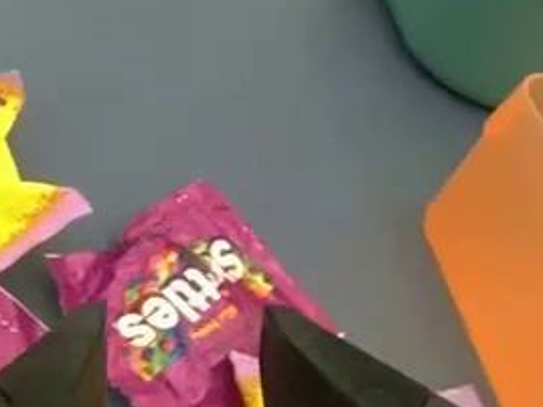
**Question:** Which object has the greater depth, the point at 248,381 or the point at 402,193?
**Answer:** the point at 402,193

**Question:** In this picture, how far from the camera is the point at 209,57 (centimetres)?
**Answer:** about 28.6 centimeters

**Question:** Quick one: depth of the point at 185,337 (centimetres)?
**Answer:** about 18.9 centimeters

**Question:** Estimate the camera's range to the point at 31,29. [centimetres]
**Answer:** about 24.6 centimeters

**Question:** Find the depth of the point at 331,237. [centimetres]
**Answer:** about 25.3 centimeters

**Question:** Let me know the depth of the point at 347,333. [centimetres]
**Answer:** about 22.9 centimeters

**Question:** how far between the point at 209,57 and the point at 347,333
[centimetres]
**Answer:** about 13.1 centimeters

